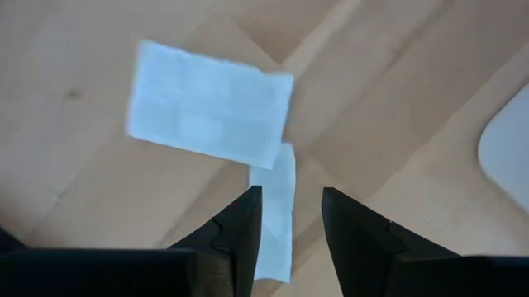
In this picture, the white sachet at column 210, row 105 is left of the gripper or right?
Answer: left
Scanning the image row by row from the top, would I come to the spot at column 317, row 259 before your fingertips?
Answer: no
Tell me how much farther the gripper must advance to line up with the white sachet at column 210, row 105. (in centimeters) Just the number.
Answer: 5.7
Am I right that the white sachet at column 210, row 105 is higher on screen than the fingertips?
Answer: yes
